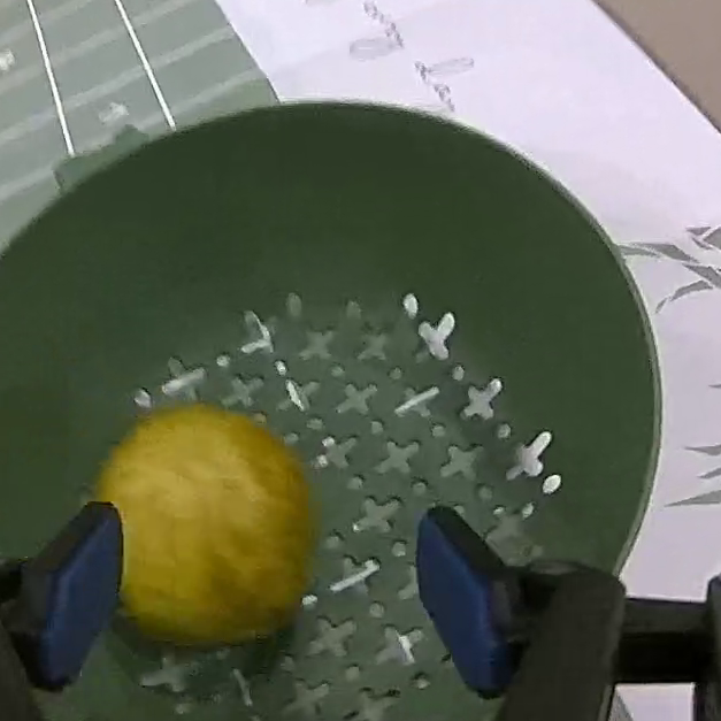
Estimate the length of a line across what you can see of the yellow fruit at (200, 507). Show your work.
Actual span ~ 6.9 cm
Edges: (171, 408), (242, 646)
Span in the image = sqrt((242 - 171)**2 + (646 - 408)**2) = 248 px
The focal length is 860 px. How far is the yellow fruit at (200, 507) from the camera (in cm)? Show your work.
Distance = focal length * actual span / span in the image = 860 * 6.9 / 248 = 23.9 cm
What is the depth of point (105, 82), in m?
0.427
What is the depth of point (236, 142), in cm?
26.6
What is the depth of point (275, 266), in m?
0.296
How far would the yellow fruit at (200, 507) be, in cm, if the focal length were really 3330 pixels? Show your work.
Distance = focal length * actual span / span in the image = 3330 * 6.9 / 248 = 92.6 cm
